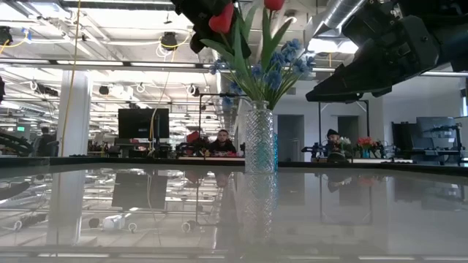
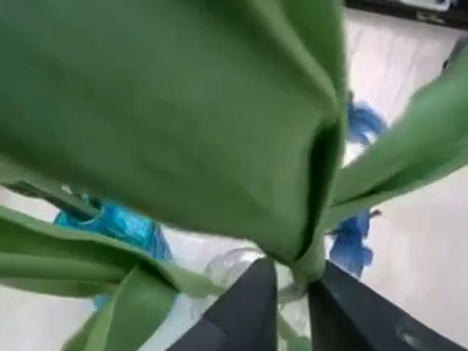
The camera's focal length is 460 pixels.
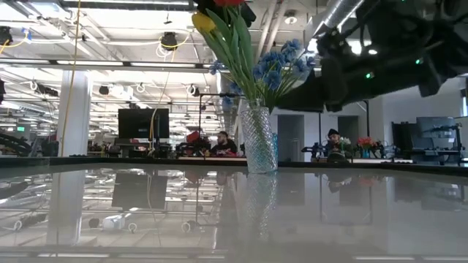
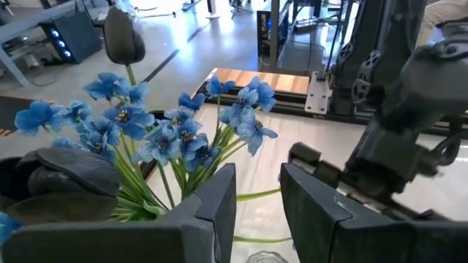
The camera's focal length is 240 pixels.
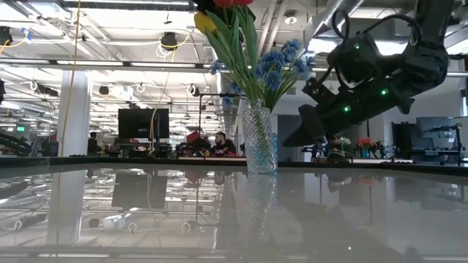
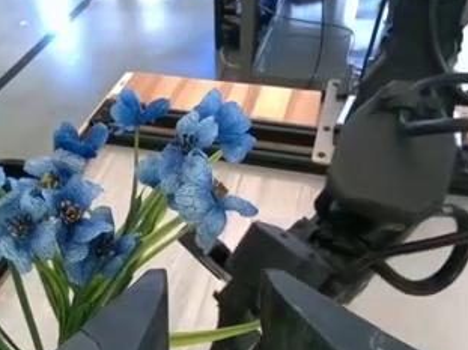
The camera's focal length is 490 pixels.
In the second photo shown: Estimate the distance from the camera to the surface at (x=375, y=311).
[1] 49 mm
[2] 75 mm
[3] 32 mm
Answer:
2
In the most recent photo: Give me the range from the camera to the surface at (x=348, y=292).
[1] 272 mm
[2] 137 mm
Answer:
1
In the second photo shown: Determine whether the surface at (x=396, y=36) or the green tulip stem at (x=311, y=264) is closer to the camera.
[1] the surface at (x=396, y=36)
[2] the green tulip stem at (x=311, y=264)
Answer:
2
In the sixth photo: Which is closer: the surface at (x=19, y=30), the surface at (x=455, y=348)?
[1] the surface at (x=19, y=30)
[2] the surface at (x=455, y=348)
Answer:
2
